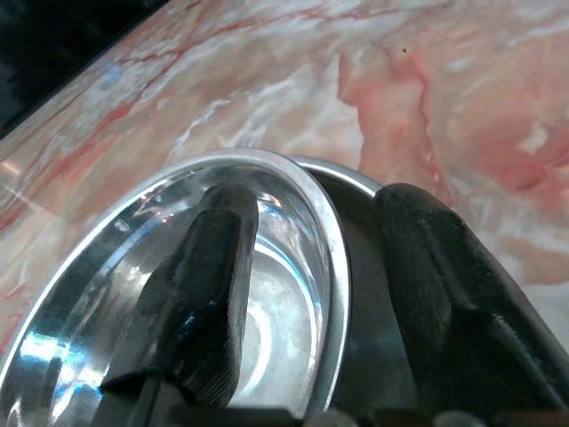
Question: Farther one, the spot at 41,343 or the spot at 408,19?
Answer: spot at 408,19

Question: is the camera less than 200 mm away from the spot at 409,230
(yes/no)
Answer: Yes.

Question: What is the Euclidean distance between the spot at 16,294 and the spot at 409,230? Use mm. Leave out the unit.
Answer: 342

